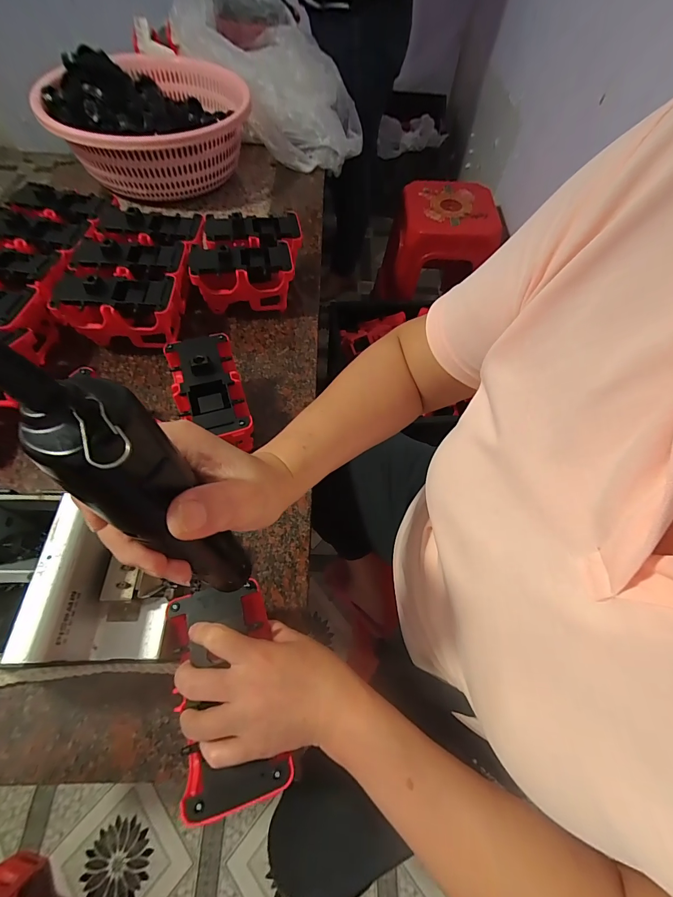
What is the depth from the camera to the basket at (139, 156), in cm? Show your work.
Opposite edges: (28, 102), (250, 102)
True size across the view ~ 44.8 cm
Size in pixels = 250 - 28 = 222 px
Focal length ~ 360 px
Depth = focal length * true size / size in pixels = 360 * 44.8 / 222 = 72.6 cm
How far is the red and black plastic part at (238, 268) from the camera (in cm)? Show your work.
Opposite edges: (188, 262), (296, 262)
True size across the view ~ 17.6 cm
Size in pixels = 296 - 188 = 108 px
Depth = focal length * true size / size in pixels = 360 * 17.6 / 108 = 58.7 cm
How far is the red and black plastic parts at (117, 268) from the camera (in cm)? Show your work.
Opposite edges: (135, 207), (103, 345)
True size across the view ~ 21.9 cm
Size in pixels = sqrt((135 - 103)**2 + (345 - 207)**2) = 142 px
Depth = focal length * true size / size in pixels = 360 * 21.9 / 142 = 55.5 cm
